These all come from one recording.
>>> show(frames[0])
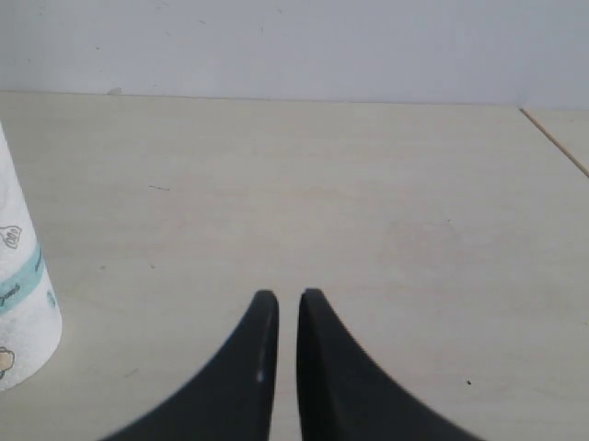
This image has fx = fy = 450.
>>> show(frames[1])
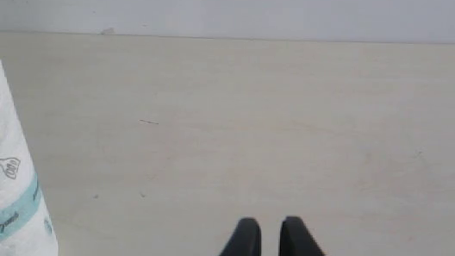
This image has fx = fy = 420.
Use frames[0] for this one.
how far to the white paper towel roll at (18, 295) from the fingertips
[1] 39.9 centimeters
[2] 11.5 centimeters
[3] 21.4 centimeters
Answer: 3
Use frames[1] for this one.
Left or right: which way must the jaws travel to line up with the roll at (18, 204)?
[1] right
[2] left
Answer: 2
